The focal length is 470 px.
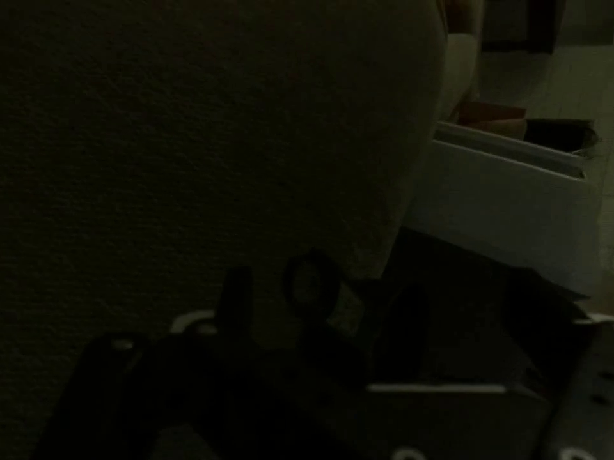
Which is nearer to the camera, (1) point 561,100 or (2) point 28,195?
(2) point 28,195

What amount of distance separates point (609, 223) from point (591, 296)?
4.982ft

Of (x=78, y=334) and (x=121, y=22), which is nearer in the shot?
(x=78, y=334)

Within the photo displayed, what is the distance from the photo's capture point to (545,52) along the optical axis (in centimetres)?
199.2

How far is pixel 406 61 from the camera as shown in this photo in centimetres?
29.7

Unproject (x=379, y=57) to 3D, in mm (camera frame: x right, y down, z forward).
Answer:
(42, -101, 276)

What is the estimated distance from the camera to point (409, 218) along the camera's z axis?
477 mm

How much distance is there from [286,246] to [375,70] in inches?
4.79

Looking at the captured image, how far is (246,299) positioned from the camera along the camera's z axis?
0.454 feet

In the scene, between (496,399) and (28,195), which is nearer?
(496,399)

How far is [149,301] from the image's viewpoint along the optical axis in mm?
188

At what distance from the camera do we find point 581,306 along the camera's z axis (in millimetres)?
430

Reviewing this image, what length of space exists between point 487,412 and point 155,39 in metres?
0.203

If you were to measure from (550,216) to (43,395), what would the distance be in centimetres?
40.9

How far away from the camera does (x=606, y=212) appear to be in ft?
5.641

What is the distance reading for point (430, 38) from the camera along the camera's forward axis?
1.063 feet

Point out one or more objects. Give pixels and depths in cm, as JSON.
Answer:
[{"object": "sofa fabric", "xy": [164, 160], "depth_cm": 20.2}]

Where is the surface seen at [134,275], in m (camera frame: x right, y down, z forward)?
(-0.070, 0.018, 0.187)
